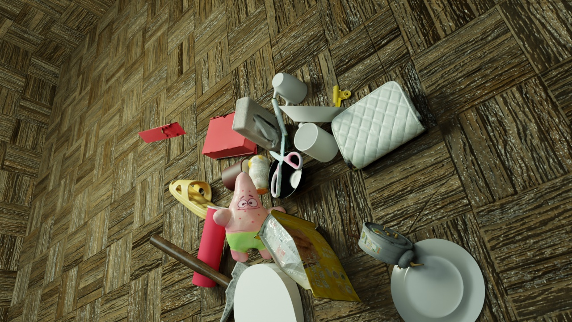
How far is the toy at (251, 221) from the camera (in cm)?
106.8
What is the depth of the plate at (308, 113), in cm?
103.0
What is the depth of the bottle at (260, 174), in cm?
115.3
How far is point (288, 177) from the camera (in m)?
1.049
